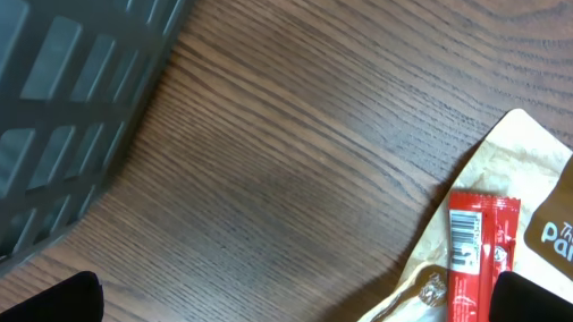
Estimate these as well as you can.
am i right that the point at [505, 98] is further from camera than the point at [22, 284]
No
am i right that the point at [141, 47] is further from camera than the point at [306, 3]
No
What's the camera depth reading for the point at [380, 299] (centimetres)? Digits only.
22.9
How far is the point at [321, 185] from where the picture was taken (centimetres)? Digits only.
22.6
